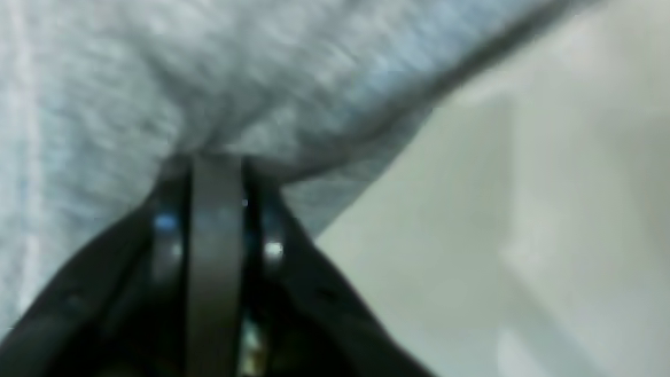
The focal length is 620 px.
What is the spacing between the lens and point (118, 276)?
8.5 cm

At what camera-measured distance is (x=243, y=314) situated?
0.10m

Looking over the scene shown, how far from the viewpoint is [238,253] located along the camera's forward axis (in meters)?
0.09

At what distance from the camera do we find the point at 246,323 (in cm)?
9.6

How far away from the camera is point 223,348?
9.4 cm
